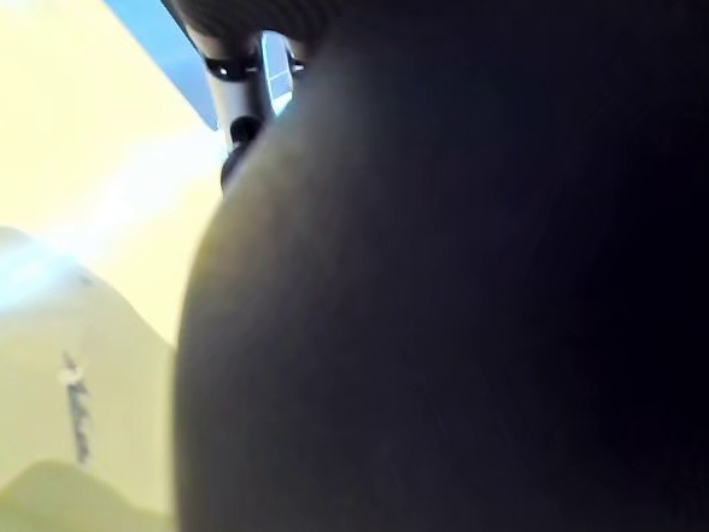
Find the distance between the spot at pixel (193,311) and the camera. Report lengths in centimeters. About 8.5 centimeters.
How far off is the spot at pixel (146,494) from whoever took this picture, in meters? About 0.131 meters.
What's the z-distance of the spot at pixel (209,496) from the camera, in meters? About 0.077 meters.
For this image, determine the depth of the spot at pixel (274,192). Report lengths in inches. About 3.0 inches.
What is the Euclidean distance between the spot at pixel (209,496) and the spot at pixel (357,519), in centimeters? About 3.6 centimeters.
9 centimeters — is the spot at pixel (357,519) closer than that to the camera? Yes.
